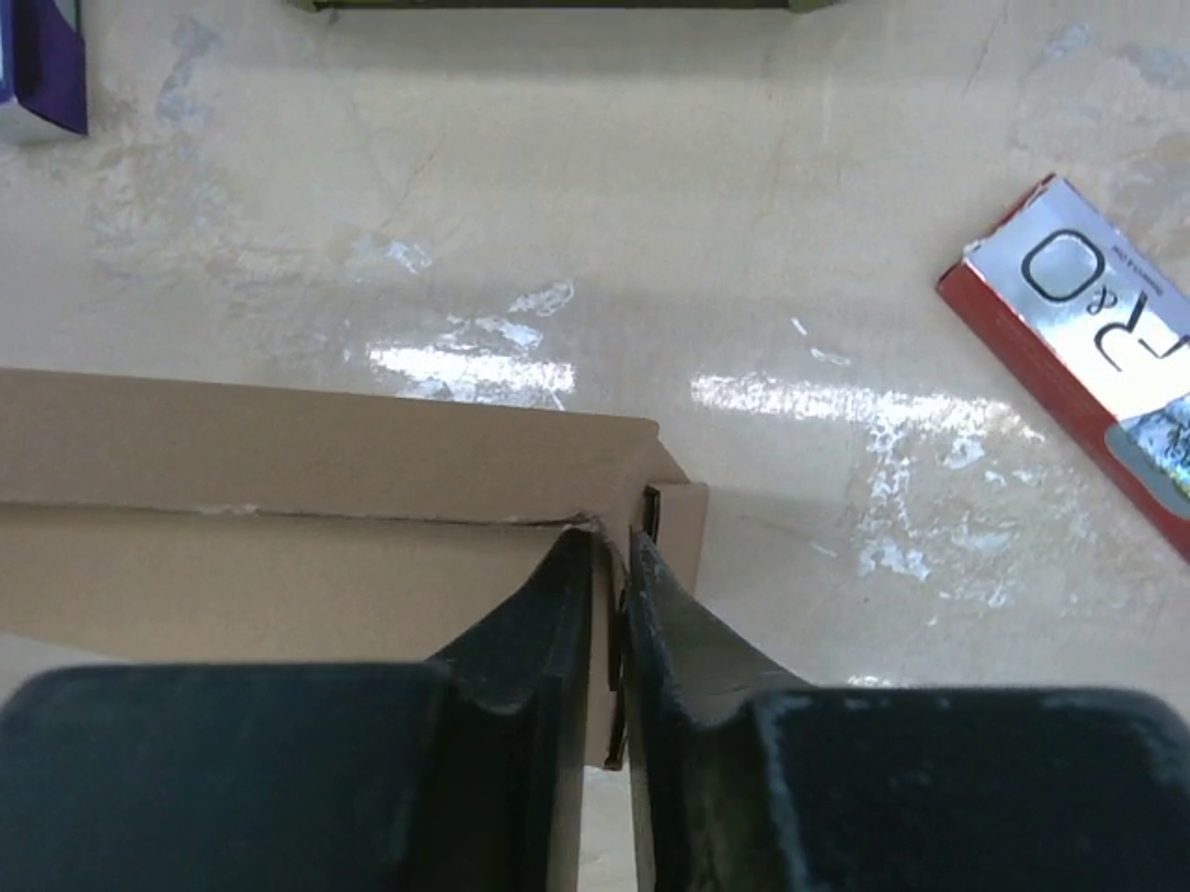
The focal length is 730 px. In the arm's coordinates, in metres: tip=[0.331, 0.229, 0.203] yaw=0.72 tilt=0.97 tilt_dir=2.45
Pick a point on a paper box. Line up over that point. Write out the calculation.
Paper box: at (1075, 311)
Spot straight below the gripper: (697, 526)
Offset right in the picture ≈ 0.143 m
Offset up in the picture ≈ 0.081 m
Picture right, in the arm's axes = (cos(yaw), sin(yaw)) = (cos(0.72), sin(0.72)) = (0.752, 0.659)
Picture up, in the arm's axes = (-sin(yaw), cos(yaw)) = (-0.659, 0.752)
Move = offset right × picture right + offset up × picture up = 0.143 × (0.752, 0.659) + 0.081 × (-0.659, 0.752) = (0.054, 0.155) m
Goal = tip + move = (0.331, 0.229) + (0.054, 0.155) = (0.385, 0.384) m
Distance to move = √(0.054² + 0.155²) = 0.164 m
Lined up already (within 0.02 m)? 0.164 ≥ 0.02, so no
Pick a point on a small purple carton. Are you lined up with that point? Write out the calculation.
Small purple carton: at (43, 54)
Spot straight below the gripper: (697, 526)
Offset right in the picture ≈ -0.332 m
Offset up in the picture ≈ 0.240 m
Picture right, in the arm's axes = (cos(yaw), sin(yaw)) = (cos(0.72), sin(0.72)) = (0.752, 0.659)
Picture up, in the arm's axes = (-sin(yaw), cos(yaw)) = (-0.659, 0.752)
Move = offset right × picture right + offset up × picture up = -0.332 × (0.752, 0.659) + 0.240 × (-0.659, 0.752) = (-0.408, -0.038) m
Goal = tip + move = (0.331, 0.229) + (-0.408, -0.038) = (-0.077, 0.191) m
Distance to move = √((-0.408)² + (-0.038)²) = 0.410 m
Lined up (within 0.02 m)? 0.410 ≥ 0.02, so no
